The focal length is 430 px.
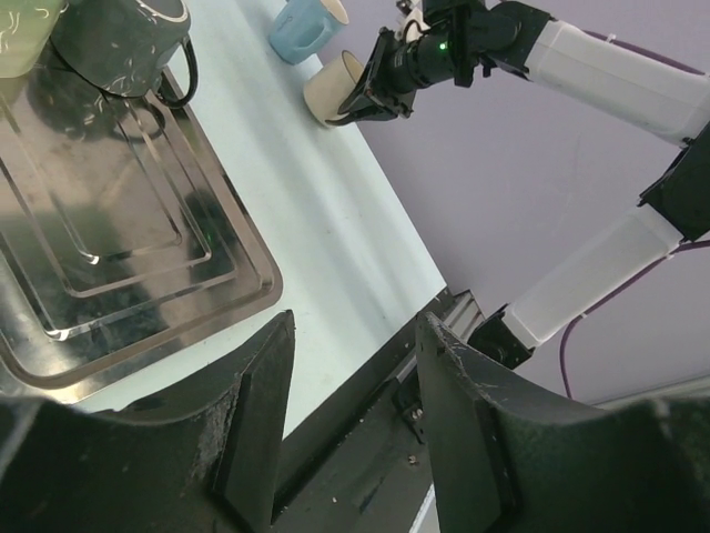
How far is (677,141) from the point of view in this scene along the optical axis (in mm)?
415

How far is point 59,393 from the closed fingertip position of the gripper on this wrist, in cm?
21.6

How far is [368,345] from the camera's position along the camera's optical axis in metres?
0.54

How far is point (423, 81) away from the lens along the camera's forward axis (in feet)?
1.76

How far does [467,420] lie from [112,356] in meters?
0.29

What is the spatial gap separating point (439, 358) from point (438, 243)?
0.79 meters

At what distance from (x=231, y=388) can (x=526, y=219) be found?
30.96 inches

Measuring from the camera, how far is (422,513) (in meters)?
0.47

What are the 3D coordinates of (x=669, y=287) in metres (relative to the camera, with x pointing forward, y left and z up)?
(0.721, -0.523, -0.029)

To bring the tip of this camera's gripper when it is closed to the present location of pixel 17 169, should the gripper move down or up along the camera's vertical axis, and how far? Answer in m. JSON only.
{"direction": "up", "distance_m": 0.089}

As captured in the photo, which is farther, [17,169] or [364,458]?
[364,458]

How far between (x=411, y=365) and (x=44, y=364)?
426 mm

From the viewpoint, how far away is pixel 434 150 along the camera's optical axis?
0.83 metres

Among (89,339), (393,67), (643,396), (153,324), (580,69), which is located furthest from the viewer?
(643,396)

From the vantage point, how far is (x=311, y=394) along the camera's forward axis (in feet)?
1.41

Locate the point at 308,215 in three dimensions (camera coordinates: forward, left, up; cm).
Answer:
(56.1, 6.4, 7.0)

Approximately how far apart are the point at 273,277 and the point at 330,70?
14.30 inches

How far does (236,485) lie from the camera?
8.3cm

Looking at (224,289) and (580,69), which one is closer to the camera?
(224,289)

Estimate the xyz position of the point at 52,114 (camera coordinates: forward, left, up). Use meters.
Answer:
(0.345, 0.246, 0.125)

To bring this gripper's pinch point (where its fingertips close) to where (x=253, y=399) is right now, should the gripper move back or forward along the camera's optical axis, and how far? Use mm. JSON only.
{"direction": "back", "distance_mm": 54}

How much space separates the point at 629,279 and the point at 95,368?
1.602ft

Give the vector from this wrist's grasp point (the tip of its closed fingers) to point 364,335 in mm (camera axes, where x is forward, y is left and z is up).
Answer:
(393, -9, -65)

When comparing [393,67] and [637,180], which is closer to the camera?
[393,67]

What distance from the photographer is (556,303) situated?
48.0cm

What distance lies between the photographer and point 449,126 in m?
0.81

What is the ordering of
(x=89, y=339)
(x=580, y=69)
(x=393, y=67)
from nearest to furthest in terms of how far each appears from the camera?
(x=89, y=339), (x=580, y=69), (x=393, y=67)
